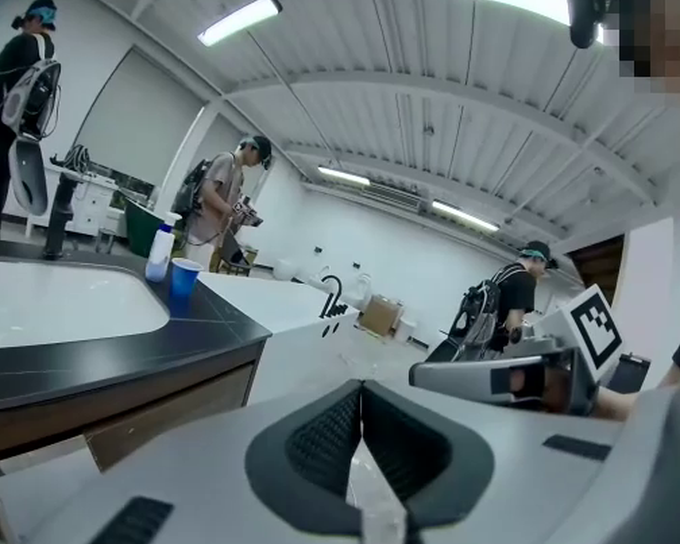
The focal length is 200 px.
(1) How far is the spot at pixel (315, 115) from me, looking through this camera? I need it in feet. Don't use digits.
Solution: nine feet
(2) In three-dimensional space, how far apart are the cup located at (185, 285) and the spot at pixel (507, 261)? I need it in feet. Don't use digits.
Solution: seventeen feet
(3) I want to know how far the spot at pixel (240, 236) is from the camera. I need it in feet. Don't use digits.
Solution: fourteen feet
(4) Is it the spot at pixel (378, 201) or the cup located at (185, 285) that's closer to the camera?
Solution: the cup located at (185, 285)
(5) What depth would a depth sensor at the camera report for the spot at pixel (507, 261)? I need it in feet. Don't use digits.
Solution: twelve feet
